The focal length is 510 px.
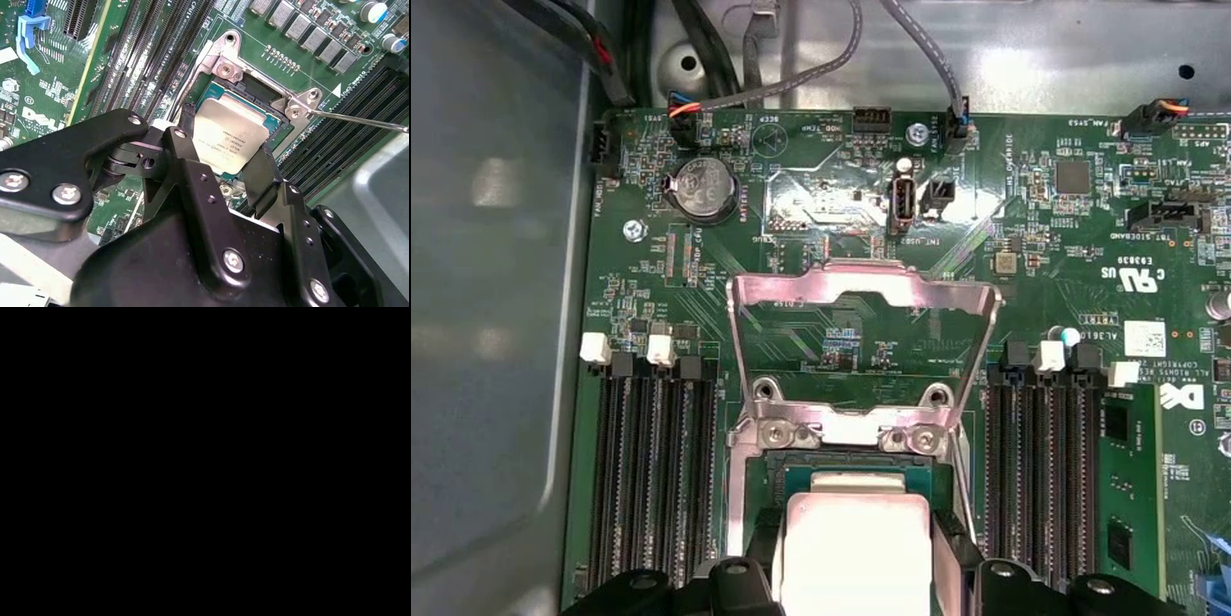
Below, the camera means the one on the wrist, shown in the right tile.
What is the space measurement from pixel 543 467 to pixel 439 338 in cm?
5.9

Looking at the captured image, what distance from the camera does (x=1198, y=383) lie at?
0.526ft

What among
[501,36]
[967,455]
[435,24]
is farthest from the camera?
[967,455]

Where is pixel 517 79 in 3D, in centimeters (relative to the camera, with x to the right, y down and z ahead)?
(-8.2, -6.4, 13.6)

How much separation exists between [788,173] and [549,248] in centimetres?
7.9

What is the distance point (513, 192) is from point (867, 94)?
0.123 metres

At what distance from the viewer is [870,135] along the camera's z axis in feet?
0.565

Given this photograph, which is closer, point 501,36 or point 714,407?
point 501,36

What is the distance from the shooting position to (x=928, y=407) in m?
0.159

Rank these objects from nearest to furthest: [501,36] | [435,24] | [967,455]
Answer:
[435,24] → [501,36] → [967,455]

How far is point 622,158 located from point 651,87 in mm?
38

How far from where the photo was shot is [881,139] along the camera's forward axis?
17.2cm

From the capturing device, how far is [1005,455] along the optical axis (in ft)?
0.517

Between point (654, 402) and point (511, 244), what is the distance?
0.061m

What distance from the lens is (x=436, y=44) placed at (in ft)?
0.358

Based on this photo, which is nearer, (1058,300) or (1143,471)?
(1143,471)

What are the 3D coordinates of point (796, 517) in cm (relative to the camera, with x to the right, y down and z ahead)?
(-0.6, 5.7, 14.3)

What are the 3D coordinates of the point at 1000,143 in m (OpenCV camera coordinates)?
(0.061, -0.058, 0.170)

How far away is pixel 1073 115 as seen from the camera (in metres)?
0.171

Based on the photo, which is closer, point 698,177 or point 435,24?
point 435,24

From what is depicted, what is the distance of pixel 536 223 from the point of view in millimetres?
147

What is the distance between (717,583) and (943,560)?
6.1 centimetres

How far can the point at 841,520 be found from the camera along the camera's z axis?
141mm
